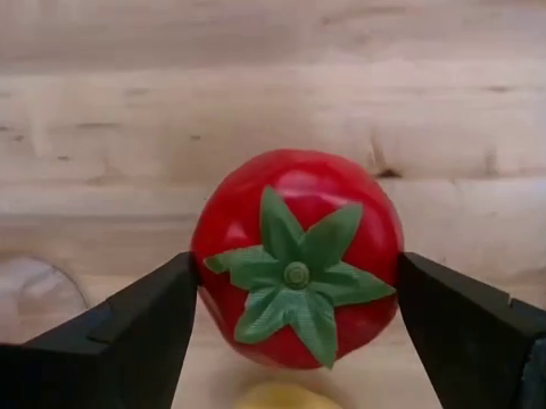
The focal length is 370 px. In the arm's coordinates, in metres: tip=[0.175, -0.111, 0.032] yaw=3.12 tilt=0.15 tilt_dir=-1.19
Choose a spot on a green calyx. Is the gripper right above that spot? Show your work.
Green calyx: at (299, 282)
Going straight down, the gripper lands at: (302, 269)
Gap right in the picture ≈ -0.001 m
Gap up in the picture ≈ 0.002 m
Picture right, in the arm's axes = (cos(yaw), sin(yaw)) = (cos(3.12), sin(3.12)) = (-1.000, 0.022)
Picture up, in the arm's axes = (-sin(yaw), cos(yaw)) = (-0.022, -1.000)
Move = gap right * picture right + gap up * picture up = -0.001 * (-1.000, 0.022) + 0.002 * (-0.022, -1.000) = (0.001, -0.002) m
New position = tip + move = (0.175, -0.111) + (0.001, -0.002) = (0.176, -0.113) m
Distance to move = sqrt(0.001^2 + (-0.002)^2) = 0.002 m
Lined up (within 0.02 m)? 0.002 < 0.02, so yes
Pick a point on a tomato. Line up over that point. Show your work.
Tomato: at (297, 238)
Going straight down, the gripper lands at: (302, 269)
Gap right in the picture ≈ -0.002 m
Gap up in the picture ≈ 0.014 m
Picture right, in the arm's axes = (cos(yaw), sin(yaw)) = (cos(3.12), sin(3.12)) = (-1.000, 0.022)
Picture up, in the arm's axes = (-sin(yaw), cos(yaw)) = (-0.022, -1.000)
Move = gap right * picture right + gap up * picture up = -0.002 * (-1.000, 0.022) + 0.014 * (-0.022, -1.000) = (0.002, -0.014) m
New position = tip + move = (0.175, -0.111) + (0.002, -0.014) = (0.177, -0.125) m
Distance to move = sqrt(0.002^2 + (-0.014)^2) = 0.014 m
Already lined up (within 0.02 m)? 0.014 < 0.02, so yes
